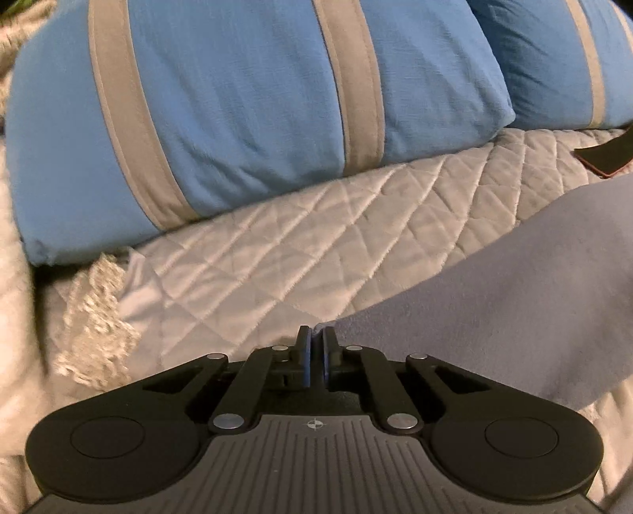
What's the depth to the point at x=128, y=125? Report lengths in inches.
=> approx. 8.1 in
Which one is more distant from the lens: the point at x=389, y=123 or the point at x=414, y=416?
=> the point at x=389, y=123
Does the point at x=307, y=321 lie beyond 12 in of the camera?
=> no
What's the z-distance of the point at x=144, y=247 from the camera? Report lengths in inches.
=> approx. 11.3 in
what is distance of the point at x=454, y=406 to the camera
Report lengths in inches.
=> approx. 2.4 in
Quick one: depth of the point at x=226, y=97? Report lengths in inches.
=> approx. 8.6 in
